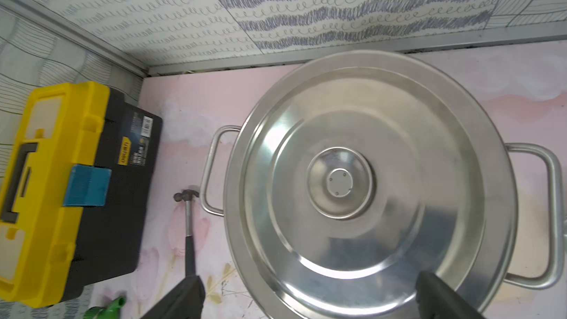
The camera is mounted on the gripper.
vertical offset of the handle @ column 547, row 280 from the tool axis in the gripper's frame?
0.057 m down
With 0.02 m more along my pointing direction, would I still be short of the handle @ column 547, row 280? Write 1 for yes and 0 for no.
1
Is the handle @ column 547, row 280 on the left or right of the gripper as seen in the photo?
right
